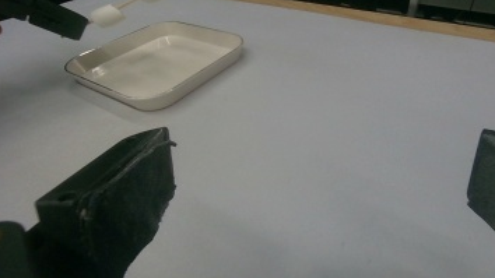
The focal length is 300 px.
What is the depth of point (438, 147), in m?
0.229
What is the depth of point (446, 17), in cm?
155.6
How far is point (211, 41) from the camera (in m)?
0.376
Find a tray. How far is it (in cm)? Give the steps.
Pixel: (153, 64)
Edge pixels: (97, 90), (236, 34)
Apparent size = sqrt((236 - 97)**2 + (90 - 34)**2) = 150 px
Real size ~ 15.7 cm
Depth = focal length * real size / apparent size = 300 * 15.7 / 150 = 31.4 cm
